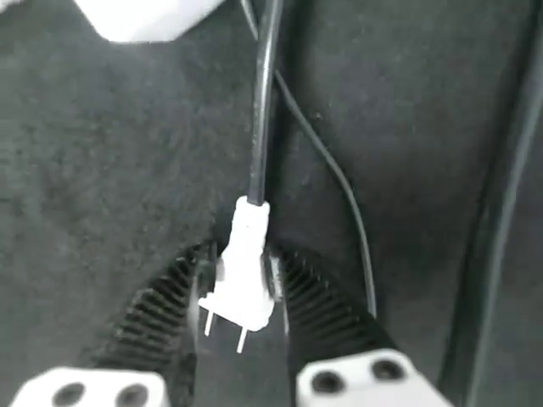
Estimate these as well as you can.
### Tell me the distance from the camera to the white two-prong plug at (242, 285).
12.0 cm

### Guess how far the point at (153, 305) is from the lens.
9.5 cm

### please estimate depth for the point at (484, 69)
9.5 cm

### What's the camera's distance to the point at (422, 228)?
11.5 cm

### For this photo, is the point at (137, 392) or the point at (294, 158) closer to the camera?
the point at (137, 392)

